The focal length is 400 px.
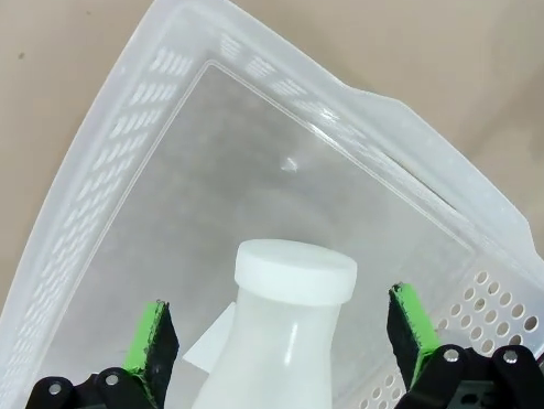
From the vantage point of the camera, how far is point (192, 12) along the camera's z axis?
101mm

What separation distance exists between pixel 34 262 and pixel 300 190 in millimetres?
121

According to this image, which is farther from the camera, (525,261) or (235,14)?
(525,261)

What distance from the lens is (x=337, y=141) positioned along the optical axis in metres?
0.184

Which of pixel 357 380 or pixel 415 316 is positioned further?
pixel 357 380

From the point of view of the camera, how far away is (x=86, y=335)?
20.5 centimetres

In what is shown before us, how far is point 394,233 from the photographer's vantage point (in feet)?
0.664

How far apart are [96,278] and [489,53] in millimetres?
238

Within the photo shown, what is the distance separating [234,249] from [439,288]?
12.2 cm

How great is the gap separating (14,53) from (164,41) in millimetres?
110

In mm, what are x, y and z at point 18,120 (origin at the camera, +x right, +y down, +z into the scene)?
(-125, -41, 166)

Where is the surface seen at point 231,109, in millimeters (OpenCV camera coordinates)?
(-18, -43, 175)

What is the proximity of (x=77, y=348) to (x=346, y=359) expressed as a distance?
0.529 ft

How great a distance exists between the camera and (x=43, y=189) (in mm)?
178

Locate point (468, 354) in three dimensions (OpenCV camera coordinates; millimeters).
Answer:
(55, 42, 97)

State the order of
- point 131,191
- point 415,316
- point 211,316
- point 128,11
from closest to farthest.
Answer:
point 415,316 → point 128,11 → point 131,191 → point 211,316

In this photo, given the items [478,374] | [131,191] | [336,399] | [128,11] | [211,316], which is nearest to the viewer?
[478,374]

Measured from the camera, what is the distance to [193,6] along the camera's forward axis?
3.88 inches

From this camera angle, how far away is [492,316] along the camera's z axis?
0.188 m

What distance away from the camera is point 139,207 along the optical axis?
0.605ft

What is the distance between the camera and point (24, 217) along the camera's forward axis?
7.15 inches

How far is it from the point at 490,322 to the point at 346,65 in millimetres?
154

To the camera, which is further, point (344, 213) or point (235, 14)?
point (344, 213)
